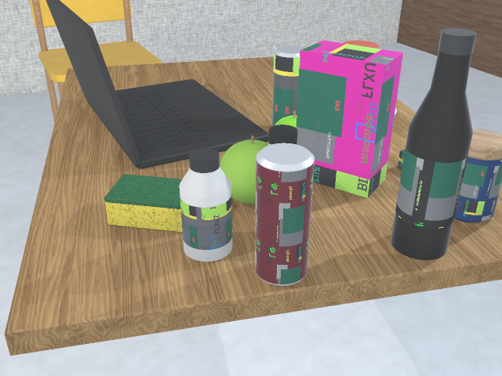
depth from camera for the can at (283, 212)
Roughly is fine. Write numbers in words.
forty-eight centimetres
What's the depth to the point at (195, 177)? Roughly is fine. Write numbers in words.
fifty-three centimetres
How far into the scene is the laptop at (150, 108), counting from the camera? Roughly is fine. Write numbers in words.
ninety-two centimetres
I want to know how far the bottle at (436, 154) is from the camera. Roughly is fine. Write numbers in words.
fifty-one centimetres
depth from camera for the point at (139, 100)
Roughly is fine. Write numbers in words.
ninety-five centimetres
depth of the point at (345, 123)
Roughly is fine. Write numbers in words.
sixty-five centimetres
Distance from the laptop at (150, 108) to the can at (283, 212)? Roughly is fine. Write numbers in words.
fifty-one centimetres
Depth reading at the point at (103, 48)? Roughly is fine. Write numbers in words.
two hundred thirty-seven centimetres
